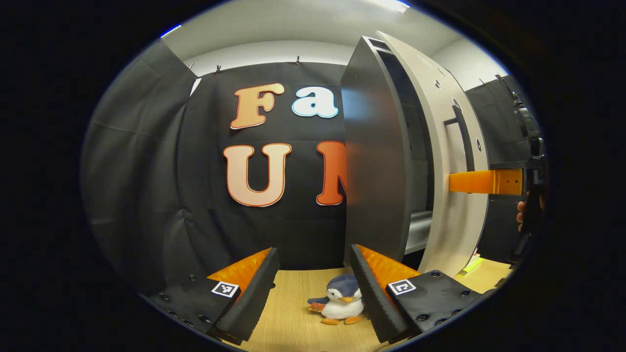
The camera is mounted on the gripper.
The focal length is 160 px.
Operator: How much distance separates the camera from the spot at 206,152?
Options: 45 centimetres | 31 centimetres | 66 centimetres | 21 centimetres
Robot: 66 centimetres
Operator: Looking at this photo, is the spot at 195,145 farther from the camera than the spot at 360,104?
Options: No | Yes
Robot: Yes
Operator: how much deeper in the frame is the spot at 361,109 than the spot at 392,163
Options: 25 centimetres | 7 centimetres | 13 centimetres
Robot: 13 centimetres
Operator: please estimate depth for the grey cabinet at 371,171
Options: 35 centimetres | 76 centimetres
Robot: 35 centimetres
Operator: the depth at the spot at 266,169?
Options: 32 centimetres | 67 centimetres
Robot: 67 centimetres
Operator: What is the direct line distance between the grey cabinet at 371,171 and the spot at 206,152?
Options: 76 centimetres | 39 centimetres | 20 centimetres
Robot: 76 centimetres
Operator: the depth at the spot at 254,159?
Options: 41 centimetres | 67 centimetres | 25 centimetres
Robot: 67 centimetres
